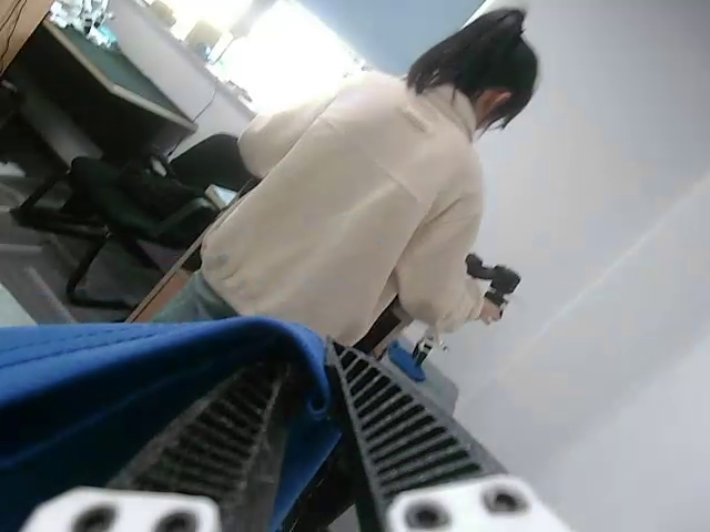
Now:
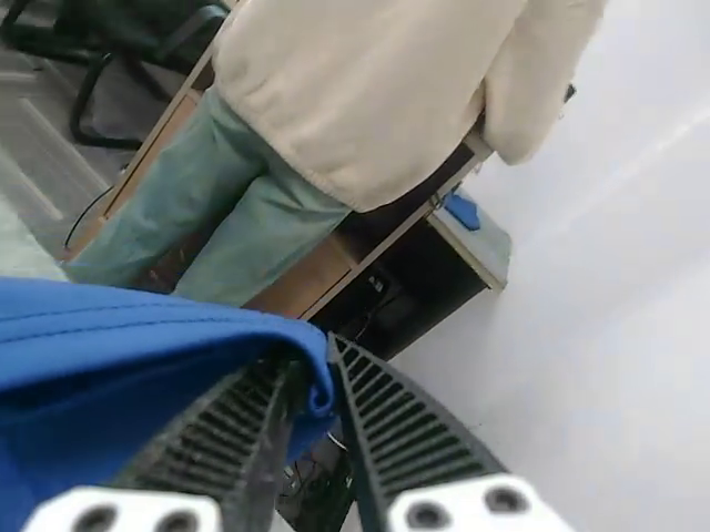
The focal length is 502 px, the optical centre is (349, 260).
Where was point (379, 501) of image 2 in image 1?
on the gripper
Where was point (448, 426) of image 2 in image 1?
on the gripper
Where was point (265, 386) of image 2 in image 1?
on the gripper
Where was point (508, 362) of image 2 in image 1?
hidden
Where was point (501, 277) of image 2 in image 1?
hidden
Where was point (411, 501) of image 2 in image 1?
on the gripper
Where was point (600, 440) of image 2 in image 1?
out of view
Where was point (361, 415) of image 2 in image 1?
on the gripper
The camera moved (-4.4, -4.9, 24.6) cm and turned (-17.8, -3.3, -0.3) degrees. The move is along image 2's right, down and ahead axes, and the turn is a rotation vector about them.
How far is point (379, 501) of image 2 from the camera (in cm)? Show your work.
Match in image 1: it moves with the camera, so can't triangulate
Estimated depth ≈ 7.8 cm
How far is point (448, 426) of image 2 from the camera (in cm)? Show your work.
Match in image 1: it moves with the camera, so can't triangulate
Estimated depth ≈ 9.1 cm
